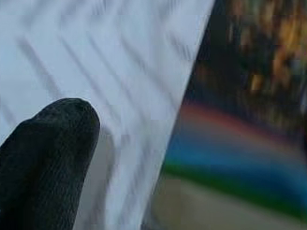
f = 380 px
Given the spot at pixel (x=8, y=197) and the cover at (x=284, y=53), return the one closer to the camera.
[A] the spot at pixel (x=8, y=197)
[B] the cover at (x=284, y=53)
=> [A]
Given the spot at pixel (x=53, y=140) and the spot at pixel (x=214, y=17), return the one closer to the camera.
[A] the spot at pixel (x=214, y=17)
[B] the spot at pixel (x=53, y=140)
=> [B]
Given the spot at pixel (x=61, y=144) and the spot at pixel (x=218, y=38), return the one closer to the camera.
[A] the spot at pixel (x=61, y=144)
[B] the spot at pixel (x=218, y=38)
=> [A]
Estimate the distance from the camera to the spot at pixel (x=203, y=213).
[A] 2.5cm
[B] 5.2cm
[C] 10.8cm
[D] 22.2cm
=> [C]
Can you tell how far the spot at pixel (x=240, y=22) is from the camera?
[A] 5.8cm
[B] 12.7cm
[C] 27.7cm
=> [B]
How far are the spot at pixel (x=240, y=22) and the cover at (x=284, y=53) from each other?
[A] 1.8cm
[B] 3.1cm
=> [A]
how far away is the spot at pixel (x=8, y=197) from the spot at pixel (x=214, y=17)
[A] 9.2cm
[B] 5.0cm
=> [A]
